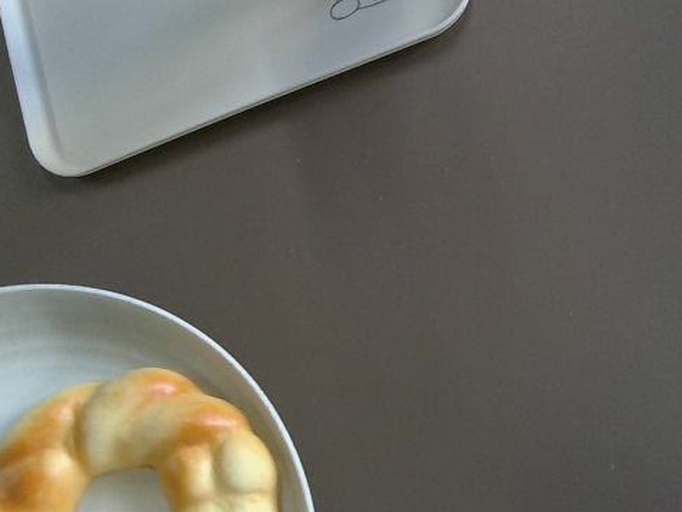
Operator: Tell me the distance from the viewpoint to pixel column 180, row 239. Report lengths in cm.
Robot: ~38 cm
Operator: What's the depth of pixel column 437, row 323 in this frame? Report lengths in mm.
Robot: ~328 mm
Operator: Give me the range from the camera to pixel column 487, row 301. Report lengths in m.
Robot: ~0.32 m
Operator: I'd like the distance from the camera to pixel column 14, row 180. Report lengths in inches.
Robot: ~17 in
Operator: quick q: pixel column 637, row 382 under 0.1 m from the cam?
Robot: no
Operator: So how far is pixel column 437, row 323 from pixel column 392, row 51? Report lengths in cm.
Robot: ~15 cm
